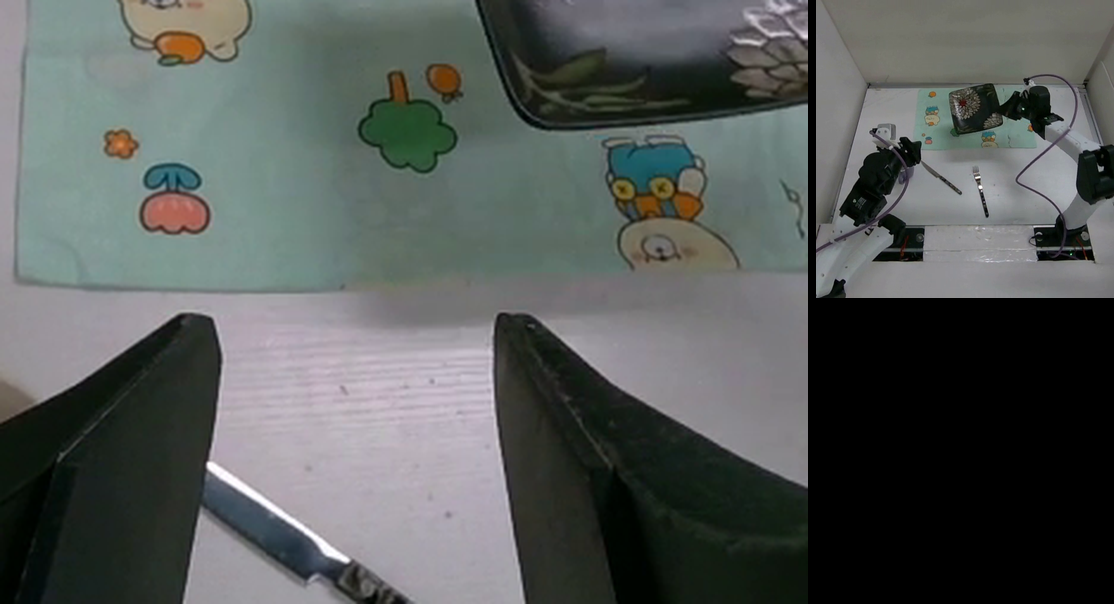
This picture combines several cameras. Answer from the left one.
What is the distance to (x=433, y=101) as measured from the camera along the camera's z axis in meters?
0.512

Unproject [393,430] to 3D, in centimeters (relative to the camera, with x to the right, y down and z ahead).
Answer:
(-0.5, 5.8, 43.3)

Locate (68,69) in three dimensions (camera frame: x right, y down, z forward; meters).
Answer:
(-0.169, -0.117, 0.455)

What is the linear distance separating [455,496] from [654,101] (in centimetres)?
19.5

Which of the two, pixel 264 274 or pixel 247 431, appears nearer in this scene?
pixel 247 431

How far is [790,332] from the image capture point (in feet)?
1.712

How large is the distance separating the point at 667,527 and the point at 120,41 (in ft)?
1.520

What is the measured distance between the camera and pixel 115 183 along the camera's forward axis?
0.439m

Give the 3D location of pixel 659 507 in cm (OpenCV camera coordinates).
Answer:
(1.9, 1.5, 7.1)

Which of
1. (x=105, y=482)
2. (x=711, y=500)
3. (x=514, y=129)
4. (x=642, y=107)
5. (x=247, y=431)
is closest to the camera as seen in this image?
(x=711, y=500)

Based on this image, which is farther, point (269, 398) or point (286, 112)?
point (286, 112)

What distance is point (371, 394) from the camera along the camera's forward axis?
1.432 ft

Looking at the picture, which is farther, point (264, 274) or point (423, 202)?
point (423, 202)

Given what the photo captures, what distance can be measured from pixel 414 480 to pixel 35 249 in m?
0.201

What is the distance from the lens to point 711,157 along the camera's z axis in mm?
554

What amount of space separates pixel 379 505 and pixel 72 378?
144mm

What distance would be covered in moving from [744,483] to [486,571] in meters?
0.355

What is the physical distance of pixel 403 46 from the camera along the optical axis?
1.707 feet

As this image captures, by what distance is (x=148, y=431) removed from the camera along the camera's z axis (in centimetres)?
10.9

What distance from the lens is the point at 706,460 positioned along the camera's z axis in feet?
0.285

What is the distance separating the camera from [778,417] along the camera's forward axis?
1.631ft

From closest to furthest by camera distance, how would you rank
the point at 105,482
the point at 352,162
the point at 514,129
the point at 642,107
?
the point at 105,482, the point at 642,107, the point at 352,162, the point at 514,129

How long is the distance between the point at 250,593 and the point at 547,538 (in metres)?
0.308
